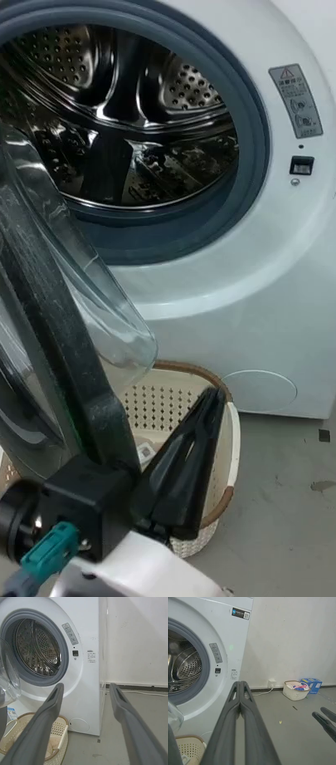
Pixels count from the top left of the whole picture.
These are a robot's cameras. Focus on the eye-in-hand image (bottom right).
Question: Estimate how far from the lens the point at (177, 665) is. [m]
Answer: Its depth is about 0.730 m.

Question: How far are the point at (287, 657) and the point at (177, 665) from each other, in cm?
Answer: Just about 108.1 cm.

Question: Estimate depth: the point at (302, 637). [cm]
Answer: The point at (302, 637) sits about 123.9 cm away.

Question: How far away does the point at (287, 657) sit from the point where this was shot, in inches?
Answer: The camera is 51.2 in from the point at (287, 657).

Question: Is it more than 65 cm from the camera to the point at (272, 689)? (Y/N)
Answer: Y.

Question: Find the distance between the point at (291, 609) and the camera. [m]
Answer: 1.036 m or so.

